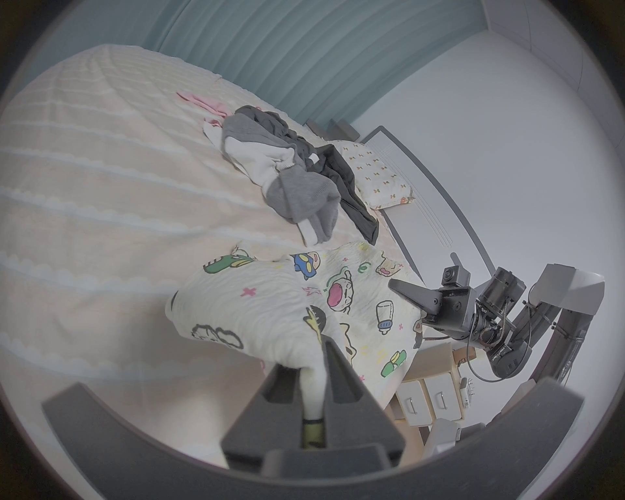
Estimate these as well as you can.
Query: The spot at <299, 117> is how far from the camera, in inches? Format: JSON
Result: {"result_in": 51.3}
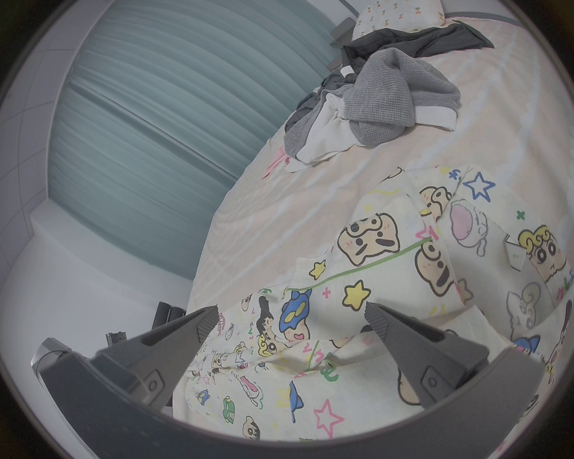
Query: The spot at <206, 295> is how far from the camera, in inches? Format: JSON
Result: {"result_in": 19.0}
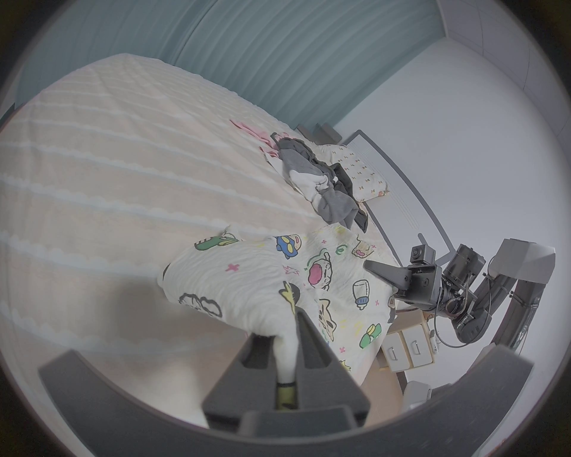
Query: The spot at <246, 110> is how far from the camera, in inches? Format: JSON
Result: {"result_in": 26.1}
